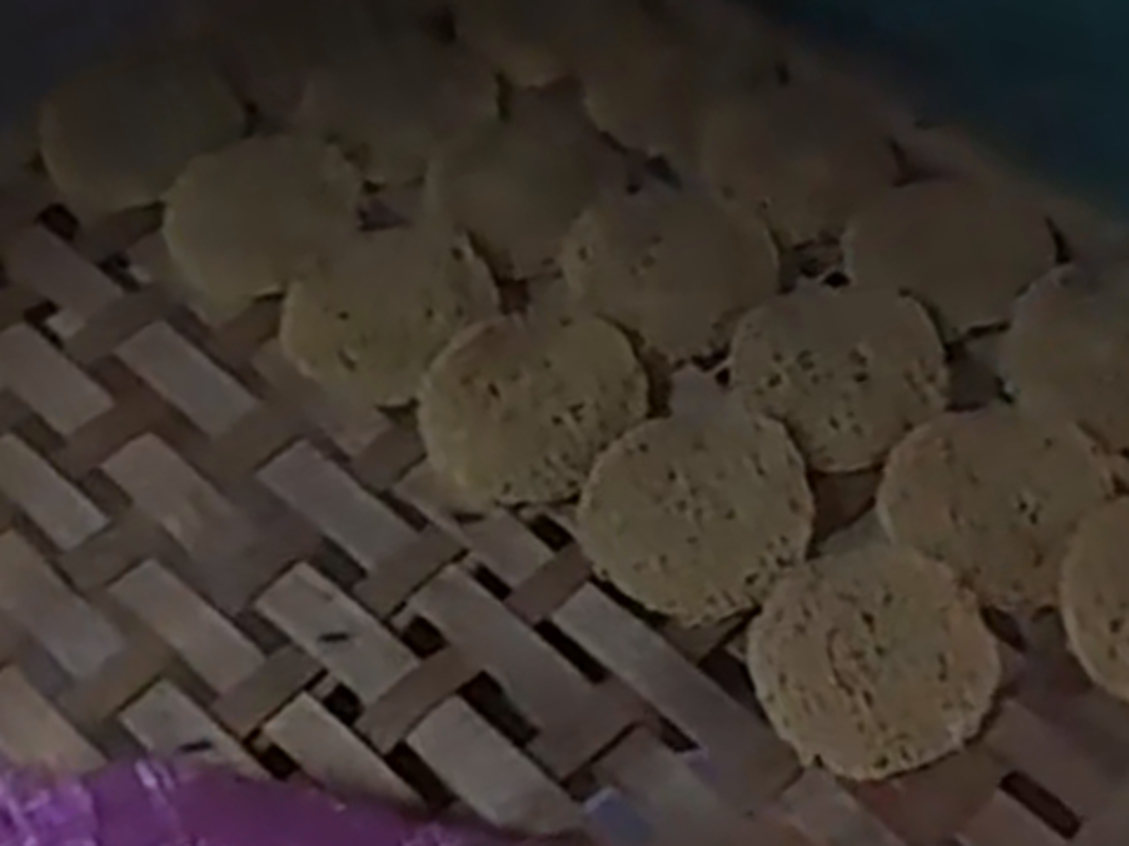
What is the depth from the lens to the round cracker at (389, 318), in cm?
65.3
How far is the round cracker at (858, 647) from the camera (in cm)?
57.5
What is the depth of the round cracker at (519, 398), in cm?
63.1
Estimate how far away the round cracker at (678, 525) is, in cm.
60.5
